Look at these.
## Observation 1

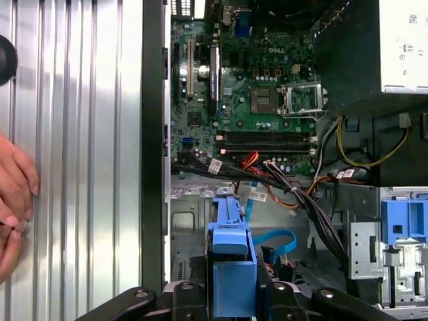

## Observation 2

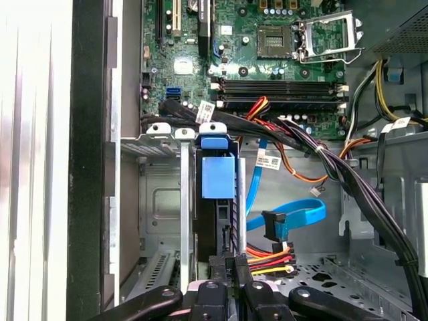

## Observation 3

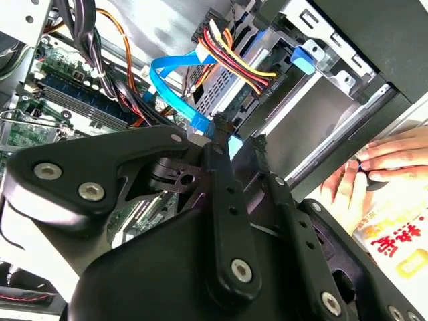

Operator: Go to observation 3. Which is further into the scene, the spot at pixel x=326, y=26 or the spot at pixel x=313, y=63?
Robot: It would be the spot at pixel x=313, y=63.
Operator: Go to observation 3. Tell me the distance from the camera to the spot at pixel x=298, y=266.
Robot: 7.5 cm, roughly.
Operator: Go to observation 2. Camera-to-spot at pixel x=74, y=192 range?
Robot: 14.6 cm or so.
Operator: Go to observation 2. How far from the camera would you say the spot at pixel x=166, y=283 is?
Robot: Roughly 21.8 cm from the viewpoint.
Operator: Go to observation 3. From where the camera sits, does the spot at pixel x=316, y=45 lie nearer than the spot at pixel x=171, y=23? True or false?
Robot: true
